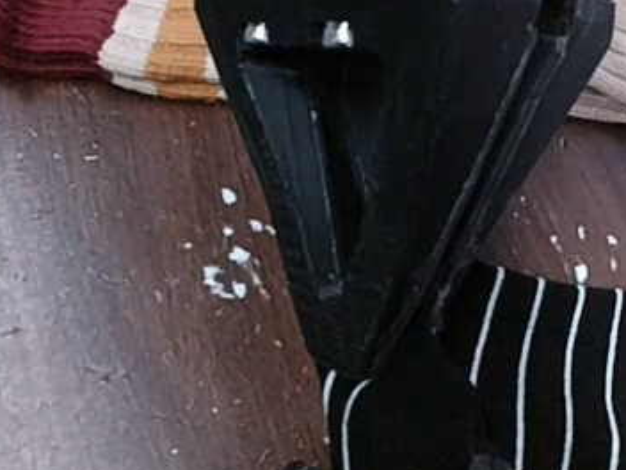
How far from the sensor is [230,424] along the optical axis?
121 millimetres

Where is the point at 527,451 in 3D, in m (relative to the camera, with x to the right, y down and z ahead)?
(0.045, 0.048, 0.120)

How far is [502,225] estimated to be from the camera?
14.8cm

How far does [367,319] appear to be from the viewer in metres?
0.104

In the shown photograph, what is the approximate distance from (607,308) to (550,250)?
0.072ft

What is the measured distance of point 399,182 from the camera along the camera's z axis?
0.290 feet

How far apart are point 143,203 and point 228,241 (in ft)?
0.073

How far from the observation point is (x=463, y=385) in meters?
0.120

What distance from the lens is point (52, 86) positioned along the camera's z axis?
5.77 inches

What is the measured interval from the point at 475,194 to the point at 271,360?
0.190 feet

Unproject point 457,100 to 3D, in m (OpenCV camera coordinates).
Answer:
(0.019, -0.018, 0.078)

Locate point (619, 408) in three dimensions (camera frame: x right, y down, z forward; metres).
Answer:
(0.070, 0.043, 0.125)

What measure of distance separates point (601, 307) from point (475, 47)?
0.090 m

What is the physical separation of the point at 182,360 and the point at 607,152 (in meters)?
0.131

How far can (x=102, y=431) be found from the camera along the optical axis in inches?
4.58

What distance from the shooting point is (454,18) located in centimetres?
6.9

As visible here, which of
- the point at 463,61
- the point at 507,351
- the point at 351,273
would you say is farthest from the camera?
the point at 507,351

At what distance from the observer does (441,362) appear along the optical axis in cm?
11.8

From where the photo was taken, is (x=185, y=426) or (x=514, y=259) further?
(x=514, y=259)

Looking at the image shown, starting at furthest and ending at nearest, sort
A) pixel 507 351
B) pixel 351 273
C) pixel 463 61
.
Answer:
pixel 507 351 → pixel 351 273 → pixel 463 61

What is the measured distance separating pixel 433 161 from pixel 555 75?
0.091 feet

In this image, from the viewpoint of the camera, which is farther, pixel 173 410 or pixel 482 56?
pixel 173 410

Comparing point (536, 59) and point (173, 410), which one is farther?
point (173, 410)
